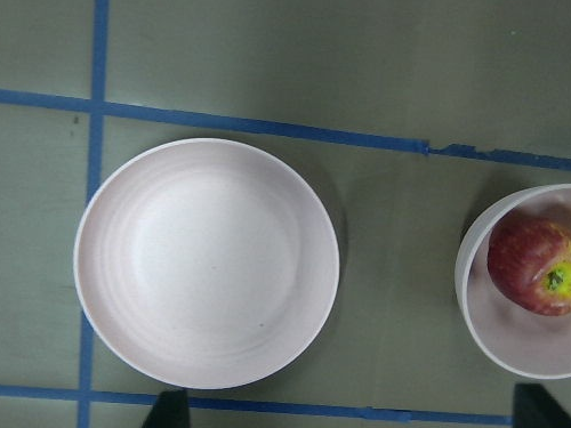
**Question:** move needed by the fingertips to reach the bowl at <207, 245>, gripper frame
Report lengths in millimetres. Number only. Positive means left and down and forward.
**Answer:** +92, -1, +265

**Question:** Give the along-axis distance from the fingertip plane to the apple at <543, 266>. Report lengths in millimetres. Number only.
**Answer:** 220

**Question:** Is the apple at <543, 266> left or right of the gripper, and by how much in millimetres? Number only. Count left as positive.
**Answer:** -158

